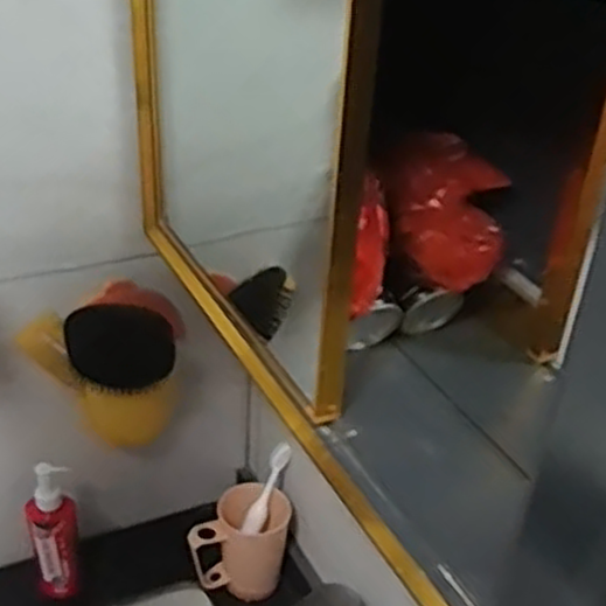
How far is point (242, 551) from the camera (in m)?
0.972
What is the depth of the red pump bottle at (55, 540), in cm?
96.7
